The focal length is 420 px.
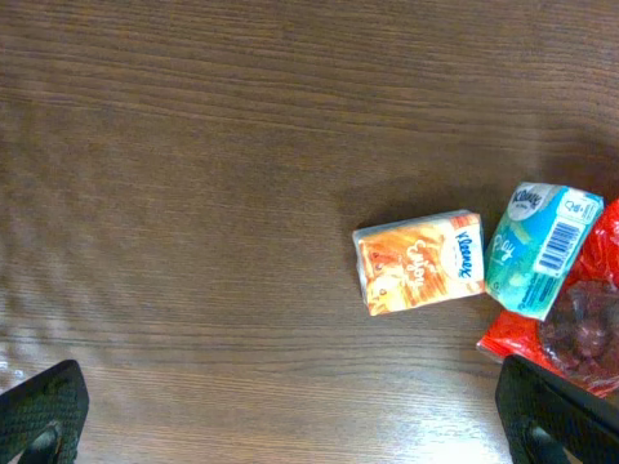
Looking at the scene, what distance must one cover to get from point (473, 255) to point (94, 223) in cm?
24.5

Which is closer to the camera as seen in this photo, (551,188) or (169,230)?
(551,188)

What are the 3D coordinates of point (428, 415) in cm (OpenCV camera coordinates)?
(8.8, 13.6, 31.1)

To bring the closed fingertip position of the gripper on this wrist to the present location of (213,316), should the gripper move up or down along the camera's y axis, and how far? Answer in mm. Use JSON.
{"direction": "down", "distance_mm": 25}

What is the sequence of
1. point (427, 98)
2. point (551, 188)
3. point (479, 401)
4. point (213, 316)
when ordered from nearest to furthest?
point (551, 188) → point (427, 98) → point (213, 316) → point (479, 401)

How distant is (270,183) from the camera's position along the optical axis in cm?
27.3

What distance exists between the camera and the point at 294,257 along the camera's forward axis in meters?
0.28

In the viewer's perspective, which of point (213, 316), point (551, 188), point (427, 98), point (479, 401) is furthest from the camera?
point (479, 401)

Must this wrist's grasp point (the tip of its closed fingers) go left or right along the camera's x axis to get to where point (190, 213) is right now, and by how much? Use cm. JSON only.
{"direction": "left", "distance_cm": 7.5}

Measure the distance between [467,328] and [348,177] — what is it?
0.14 meters

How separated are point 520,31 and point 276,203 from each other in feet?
0.61

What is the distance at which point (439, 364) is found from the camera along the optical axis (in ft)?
1.00

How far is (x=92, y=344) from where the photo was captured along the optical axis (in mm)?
289

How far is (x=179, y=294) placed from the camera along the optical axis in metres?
0.28

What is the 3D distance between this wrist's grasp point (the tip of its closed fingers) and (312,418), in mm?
236

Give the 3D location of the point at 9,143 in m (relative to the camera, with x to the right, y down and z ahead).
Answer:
(-0.193, -0.057, 0.260)

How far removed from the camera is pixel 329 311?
0.958 ft

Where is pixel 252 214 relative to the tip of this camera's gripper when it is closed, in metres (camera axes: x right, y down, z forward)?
(-0.034, -0.045, 0.181)

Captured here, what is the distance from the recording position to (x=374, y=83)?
264 millimetres

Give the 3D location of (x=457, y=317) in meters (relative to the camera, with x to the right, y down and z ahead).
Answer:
(0.103, 0.060, 0.297)

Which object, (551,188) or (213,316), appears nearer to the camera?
(551,188)

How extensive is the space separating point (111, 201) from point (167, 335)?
0.326 ft

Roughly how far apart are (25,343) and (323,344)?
0.21 meters

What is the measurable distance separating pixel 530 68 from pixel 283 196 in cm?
17.6

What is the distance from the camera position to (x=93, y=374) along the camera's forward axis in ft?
0.96

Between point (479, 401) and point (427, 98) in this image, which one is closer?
point (427, 98)

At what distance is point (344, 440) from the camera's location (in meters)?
0.31
